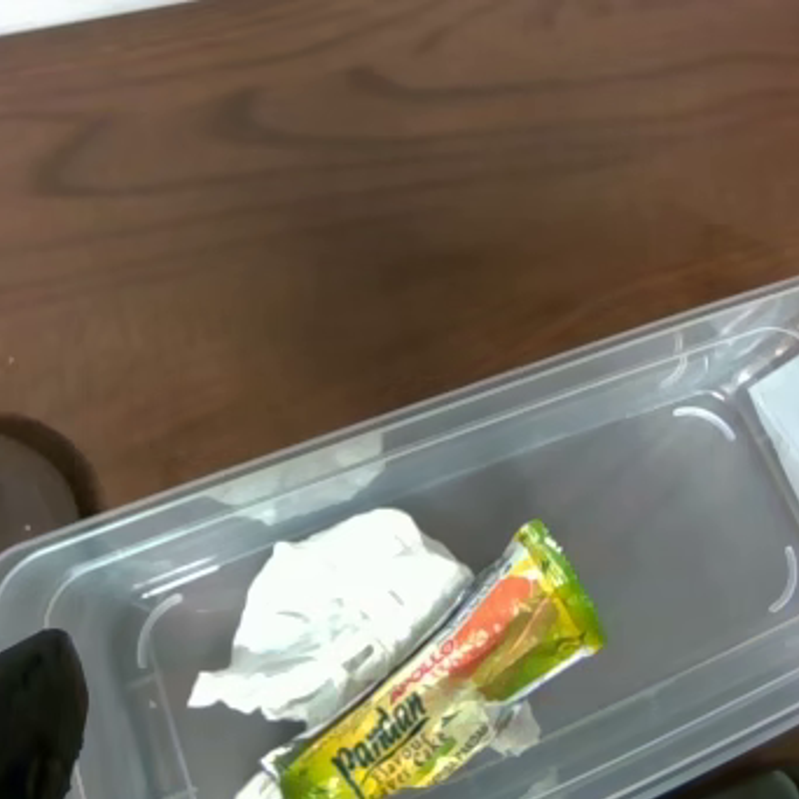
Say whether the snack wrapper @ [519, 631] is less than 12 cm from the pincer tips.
No.
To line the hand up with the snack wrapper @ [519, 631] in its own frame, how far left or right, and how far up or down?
2.8 cm right, 11.8 cm down.
